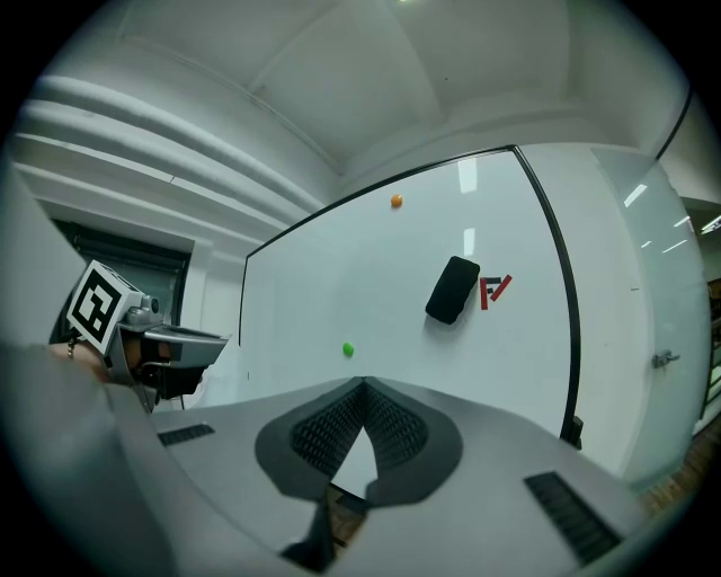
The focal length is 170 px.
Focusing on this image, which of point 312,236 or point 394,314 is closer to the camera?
point 394,314

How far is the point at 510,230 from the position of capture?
24.9 centimetres

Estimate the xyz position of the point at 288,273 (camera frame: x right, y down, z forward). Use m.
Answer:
(-0.266, -0.062, 0.584)

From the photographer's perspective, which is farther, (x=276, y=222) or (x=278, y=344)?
(x=276, y=222)

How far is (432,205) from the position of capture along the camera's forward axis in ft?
1.124

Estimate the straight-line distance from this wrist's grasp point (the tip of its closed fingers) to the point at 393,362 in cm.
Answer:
25.6

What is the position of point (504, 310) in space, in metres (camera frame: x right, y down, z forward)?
(0.243, 0.034, 0.241)

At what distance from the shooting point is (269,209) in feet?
2.949

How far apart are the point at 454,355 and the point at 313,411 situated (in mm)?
290

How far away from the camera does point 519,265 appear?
235mm

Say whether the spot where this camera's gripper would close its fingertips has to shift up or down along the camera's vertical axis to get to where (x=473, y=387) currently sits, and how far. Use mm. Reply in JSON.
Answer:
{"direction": "down", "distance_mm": 117}

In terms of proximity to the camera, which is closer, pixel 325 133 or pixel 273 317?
pixel 273 317

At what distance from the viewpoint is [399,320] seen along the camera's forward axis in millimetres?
343

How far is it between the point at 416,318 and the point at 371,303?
0.353ft

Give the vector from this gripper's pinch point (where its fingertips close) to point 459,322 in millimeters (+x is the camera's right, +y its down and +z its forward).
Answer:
(181, 5, 174)

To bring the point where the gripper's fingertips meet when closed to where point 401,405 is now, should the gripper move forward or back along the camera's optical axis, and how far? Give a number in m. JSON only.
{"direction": "back", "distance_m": 0.039}

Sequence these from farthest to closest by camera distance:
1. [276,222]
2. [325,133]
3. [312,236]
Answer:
[325,133] > [276,222] > [312,236]

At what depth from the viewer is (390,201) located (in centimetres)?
40.4

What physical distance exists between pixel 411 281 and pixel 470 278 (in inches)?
4.72

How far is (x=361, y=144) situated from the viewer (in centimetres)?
168.1

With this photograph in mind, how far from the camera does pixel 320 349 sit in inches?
17.46

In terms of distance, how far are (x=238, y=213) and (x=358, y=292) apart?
108.4 cm

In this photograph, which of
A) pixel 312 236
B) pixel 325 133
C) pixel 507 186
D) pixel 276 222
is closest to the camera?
pixel 507 186

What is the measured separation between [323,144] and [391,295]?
7.203 feet

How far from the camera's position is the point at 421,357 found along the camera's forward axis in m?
0.305

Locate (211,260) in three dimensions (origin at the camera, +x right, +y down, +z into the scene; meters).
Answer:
(-0.938, -0.184, 0.843)

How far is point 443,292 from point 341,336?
26.0 centimetres
